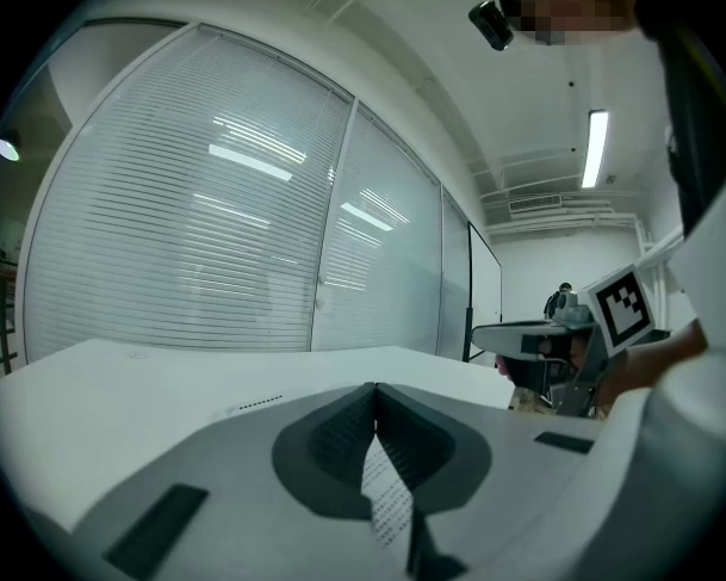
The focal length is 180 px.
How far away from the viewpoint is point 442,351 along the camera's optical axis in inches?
57.75

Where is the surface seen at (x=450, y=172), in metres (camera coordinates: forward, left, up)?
(1.808, -1.035, 1.433)

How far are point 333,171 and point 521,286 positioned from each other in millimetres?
3579

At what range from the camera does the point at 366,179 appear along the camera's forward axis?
90.6 centimetres

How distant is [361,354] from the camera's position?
2.269 feet

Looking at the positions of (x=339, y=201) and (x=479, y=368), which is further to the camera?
(x=339, y=201)

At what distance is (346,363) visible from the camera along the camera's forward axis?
0.562 meters

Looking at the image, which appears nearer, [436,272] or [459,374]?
[459,374]

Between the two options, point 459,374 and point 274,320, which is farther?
point 274,320

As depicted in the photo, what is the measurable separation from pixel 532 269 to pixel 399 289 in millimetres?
3216

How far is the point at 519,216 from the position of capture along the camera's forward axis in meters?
2.397

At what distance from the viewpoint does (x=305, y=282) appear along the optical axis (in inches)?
26.44

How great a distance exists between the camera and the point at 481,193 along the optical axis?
9.307 ft

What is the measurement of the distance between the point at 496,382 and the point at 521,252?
360.4 cm

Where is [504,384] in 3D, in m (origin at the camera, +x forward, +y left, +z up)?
(0.389, -0.398, -0.268)

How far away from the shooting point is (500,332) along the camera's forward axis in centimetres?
16.0

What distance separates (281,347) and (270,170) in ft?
2.176
